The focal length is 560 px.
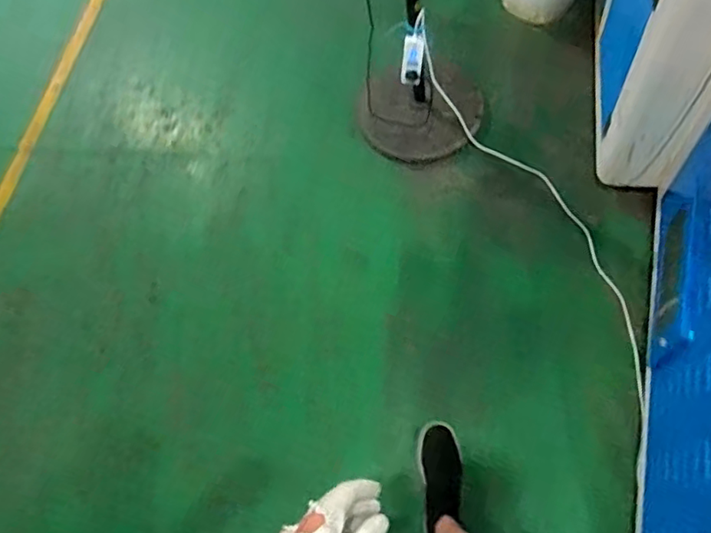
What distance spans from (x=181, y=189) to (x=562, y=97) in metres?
1.22

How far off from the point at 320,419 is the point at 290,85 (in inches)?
43.95

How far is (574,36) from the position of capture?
1991 millimetres

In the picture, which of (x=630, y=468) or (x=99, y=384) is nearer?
(x=630, y=468)

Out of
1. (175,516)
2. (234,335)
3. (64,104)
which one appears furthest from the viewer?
(64,104)

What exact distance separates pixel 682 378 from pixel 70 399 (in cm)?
152.0

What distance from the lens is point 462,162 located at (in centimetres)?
172.0

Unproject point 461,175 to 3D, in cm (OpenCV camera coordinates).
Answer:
(33.0, -28.2, 170.0)

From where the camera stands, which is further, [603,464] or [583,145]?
[583,145]

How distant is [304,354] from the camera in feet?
5.07

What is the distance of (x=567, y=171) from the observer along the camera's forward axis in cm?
169.9

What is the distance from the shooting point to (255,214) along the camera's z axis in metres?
1.72

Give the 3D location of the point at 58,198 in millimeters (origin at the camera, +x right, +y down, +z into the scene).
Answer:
(-916, -218, 1871)

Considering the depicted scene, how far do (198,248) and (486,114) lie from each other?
0.99 metres

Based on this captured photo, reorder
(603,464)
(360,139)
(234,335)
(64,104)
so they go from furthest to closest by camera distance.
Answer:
(64,104), (360,139), (234,335), (603,464)

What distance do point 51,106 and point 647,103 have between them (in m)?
1.90

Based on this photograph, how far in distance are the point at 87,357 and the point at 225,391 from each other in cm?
43.4

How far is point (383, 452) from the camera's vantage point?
146.5 cm

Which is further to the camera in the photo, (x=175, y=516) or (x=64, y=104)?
(x=64, y=104)

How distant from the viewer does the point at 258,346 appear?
1537 mm

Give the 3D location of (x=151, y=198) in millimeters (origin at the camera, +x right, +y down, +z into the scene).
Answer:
(-621, -215, 1821)

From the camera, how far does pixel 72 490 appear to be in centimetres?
152.0

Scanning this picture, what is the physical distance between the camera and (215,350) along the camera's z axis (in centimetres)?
155.0
